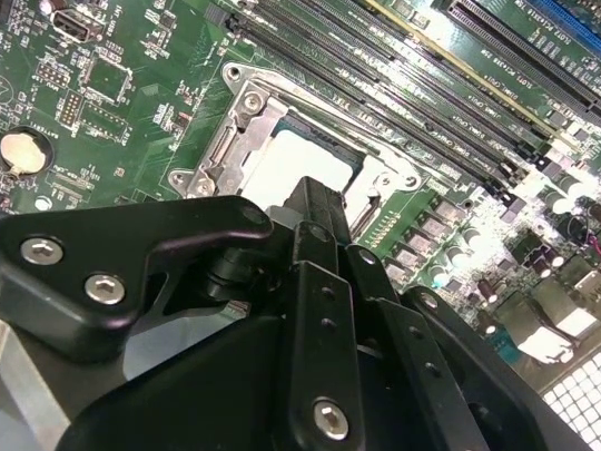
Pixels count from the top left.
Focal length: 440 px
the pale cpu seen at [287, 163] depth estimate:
19.6 centimetres
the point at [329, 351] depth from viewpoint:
7.6 centimetres
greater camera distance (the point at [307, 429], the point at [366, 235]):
the point at [366, 235]
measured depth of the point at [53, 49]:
17.9 centimetres
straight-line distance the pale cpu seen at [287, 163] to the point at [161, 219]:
11.1 centimetres
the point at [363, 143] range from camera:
20.0 centimetres
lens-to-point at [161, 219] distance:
9.2 centimetres
